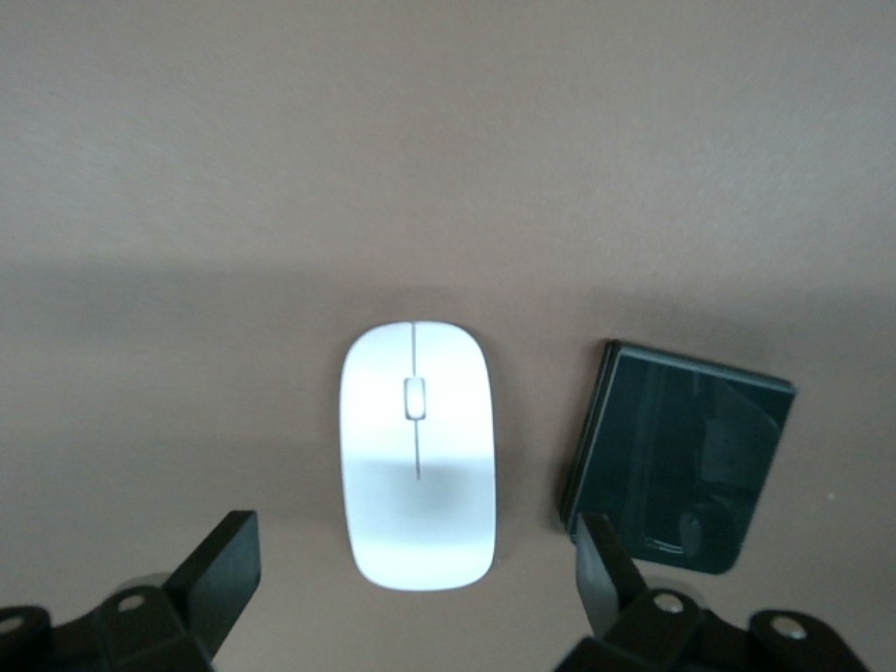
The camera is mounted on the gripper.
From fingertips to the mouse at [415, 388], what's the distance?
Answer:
57 mm
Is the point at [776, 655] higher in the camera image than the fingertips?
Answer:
no
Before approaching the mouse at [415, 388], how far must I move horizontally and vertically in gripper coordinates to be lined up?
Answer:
left by 3 mm; up by 42 mm
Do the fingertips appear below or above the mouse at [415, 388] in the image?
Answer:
below
